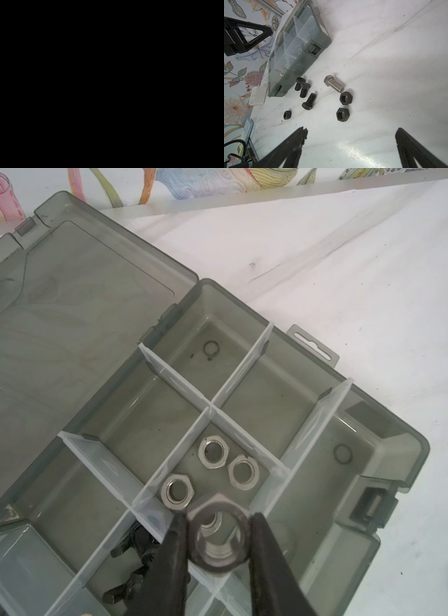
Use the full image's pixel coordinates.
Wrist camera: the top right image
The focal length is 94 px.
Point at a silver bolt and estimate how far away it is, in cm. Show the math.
Pixel: (333, 85)
Edge pixels: (325, 77), (341, 92)
Size in the image = sqrt((341 - 325)**2 + (92 - 77)**2) = 22 px
Physical size ~ 5.1 cm
Distance from the camera = focal length * physical size / size in the image = 94 * 5.1 / 22 = 21.8 cm
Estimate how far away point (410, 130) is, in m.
0.13
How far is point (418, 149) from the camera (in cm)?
6.6
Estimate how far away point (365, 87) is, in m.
0.19
